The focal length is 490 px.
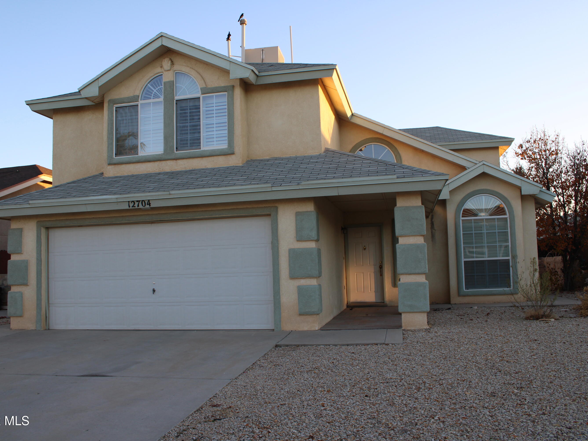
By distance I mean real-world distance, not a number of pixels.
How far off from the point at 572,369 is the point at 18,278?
34.6 ft

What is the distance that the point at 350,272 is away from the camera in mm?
14404

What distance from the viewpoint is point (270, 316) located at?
9.62 m

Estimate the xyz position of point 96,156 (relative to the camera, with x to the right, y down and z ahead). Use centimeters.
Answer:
(-515, -166, 1269)

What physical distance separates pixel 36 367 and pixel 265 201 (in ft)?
15.7

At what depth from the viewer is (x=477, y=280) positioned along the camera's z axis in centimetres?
1336

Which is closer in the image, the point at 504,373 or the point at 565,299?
the point at 504,373

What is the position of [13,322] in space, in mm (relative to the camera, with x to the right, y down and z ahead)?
(-6207, 2253, 10768)

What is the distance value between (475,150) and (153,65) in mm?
10405

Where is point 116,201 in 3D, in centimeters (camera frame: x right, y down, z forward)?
(-359, -39, 989)

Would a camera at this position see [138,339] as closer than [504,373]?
No

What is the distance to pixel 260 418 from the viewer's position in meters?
4.63

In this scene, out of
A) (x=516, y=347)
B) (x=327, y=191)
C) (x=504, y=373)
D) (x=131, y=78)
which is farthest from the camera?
(x=131, y=78)

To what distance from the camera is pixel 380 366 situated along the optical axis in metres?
6.39

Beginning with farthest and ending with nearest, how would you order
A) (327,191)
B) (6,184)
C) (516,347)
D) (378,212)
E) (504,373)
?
(6,184), (378,212), (327,191), (516,347), (504,373)

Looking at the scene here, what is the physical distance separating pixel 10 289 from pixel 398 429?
1523 centimetres

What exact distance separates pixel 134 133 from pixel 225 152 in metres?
2.45

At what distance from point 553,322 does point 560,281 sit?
32.1 feet

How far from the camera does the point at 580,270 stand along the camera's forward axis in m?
18.3

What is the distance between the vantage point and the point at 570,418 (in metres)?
4.31

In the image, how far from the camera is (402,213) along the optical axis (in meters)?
9.12

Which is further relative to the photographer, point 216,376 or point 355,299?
point 355,299

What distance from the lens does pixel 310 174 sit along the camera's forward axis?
9.58 meters
